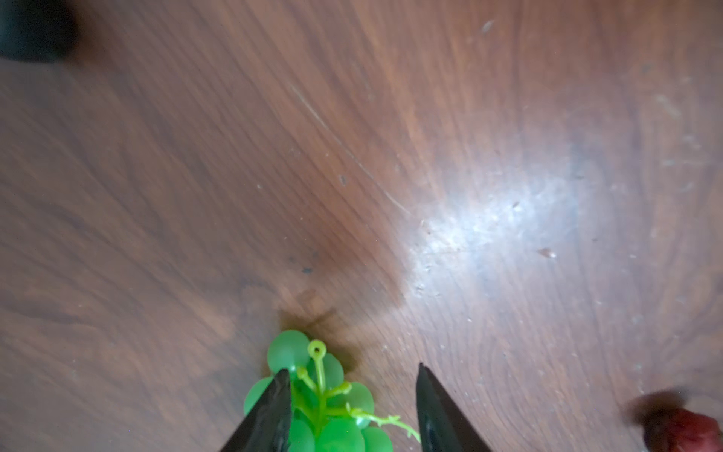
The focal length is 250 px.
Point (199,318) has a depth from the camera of 122 millimetres.
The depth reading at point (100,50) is 79 millimetres.
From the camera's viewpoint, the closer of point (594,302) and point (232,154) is point (232,154).
